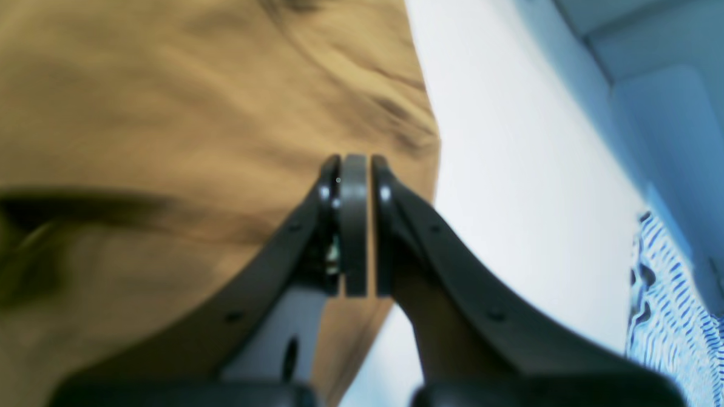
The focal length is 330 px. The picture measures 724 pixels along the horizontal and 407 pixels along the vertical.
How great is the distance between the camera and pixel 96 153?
15.0cm

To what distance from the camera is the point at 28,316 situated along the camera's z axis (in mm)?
132

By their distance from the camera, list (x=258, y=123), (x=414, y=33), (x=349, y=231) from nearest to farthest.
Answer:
(x=349, y=231) → (x=258, y=123) → (x=414, y=33)

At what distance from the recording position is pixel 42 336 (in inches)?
5.27

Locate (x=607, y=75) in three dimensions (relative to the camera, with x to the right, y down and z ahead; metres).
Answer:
(0.379, -0.197, 0.508)

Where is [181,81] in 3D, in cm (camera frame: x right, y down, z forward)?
(-9.4, -6.4, 17.3)

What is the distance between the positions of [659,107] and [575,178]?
25.6 cm

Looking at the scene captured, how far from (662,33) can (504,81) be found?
28.1 cm

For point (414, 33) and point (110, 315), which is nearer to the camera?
point (110, 315)

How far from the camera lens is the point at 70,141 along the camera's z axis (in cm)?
14.6

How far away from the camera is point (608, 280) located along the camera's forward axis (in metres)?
0.438

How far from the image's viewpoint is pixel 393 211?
9.2cm

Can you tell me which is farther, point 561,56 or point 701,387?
point 701,387

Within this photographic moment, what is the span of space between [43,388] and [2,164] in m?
0.093

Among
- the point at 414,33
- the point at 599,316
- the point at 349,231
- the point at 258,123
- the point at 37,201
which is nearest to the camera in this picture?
the point at 349,231

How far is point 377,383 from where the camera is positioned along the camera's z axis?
0.223 meters

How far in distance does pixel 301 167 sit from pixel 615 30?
0.506m

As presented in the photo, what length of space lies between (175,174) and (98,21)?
0.259 ft

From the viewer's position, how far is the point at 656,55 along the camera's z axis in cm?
45.8

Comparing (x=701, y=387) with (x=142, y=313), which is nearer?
(x=142, y=313)

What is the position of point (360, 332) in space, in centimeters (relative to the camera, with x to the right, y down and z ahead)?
(-0.1, 8.5, 21.9)

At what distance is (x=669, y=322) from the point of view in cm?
51.3

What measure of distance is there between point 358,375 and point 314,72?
0.199 m
